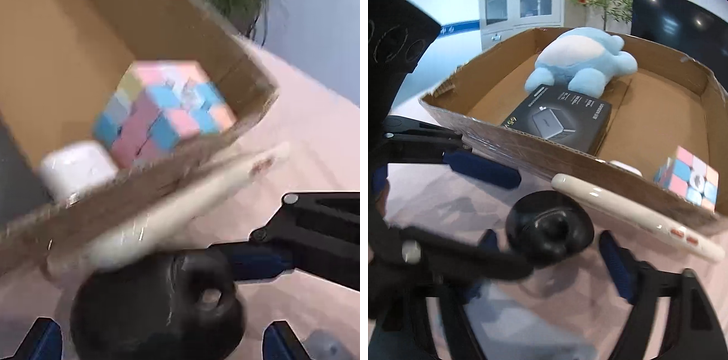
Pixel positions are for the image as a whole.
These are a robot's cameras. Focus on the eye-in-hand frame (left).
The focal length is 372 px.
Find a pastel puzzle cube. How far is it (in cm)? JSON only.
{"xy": [163, 112], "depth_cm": 19.3}
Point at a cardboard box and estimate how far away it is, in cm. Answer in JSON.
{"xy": [14, 22], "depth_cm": 26.9}
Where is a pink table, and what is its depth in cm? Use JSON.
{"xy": [337, 136], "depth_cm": 44.6}
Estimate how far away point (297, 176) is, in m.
0.33
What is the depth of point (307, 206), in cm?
15.5
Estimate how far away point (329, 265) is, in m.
0.14
